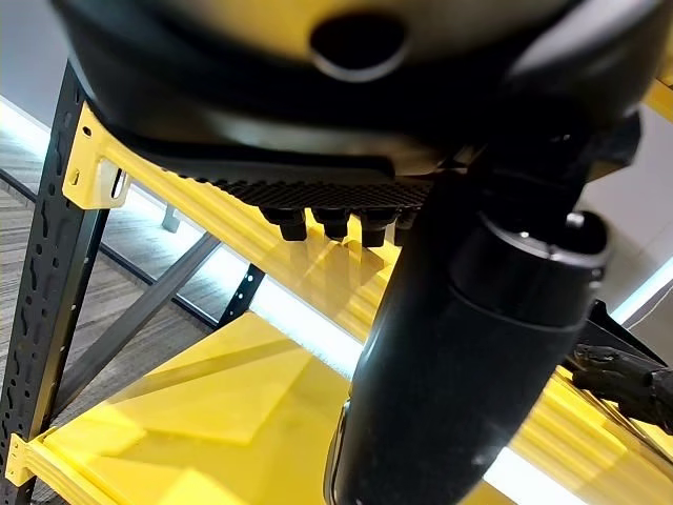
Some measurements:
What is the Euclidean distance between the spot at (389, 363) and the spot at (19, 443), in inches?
roughly 23.0in
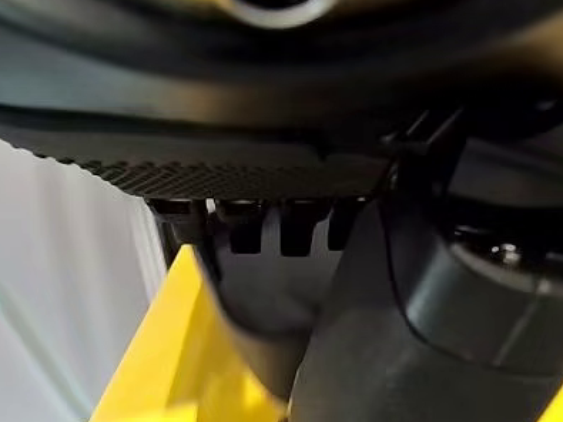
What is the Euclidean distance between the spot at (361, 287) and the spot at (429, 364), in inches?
roughly 0.6in
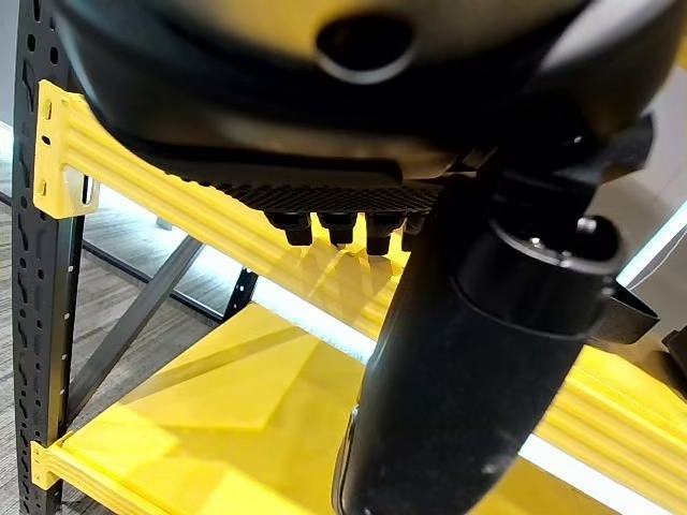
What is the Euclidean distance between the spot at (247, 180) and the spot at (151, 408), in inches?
roughly 23.7in
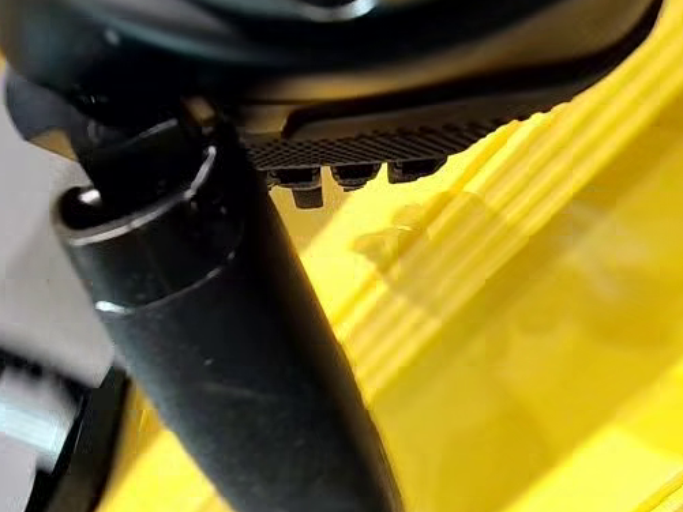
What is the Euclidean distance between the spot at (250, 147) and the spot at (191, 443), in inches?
roughly 1.9in
